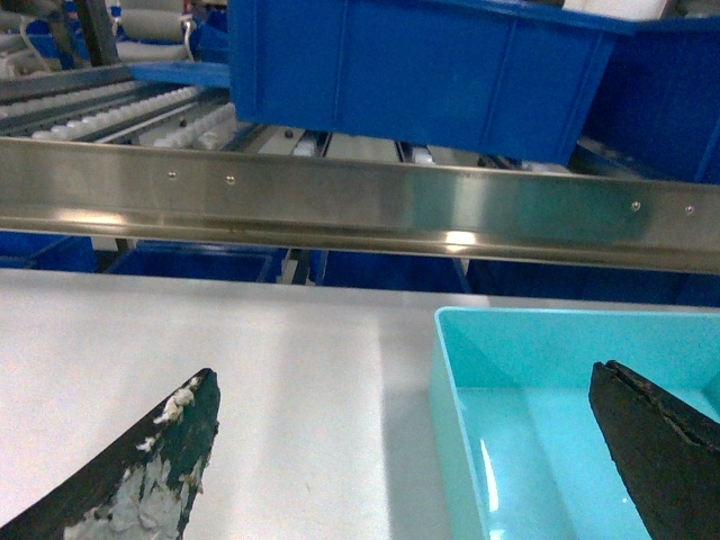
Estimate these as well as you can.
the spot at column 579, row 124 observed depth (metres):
0.575
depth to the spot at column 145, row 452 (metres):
0.072
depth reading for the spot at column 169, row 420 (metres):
0.079
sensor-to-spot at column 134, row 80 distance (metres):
1.118
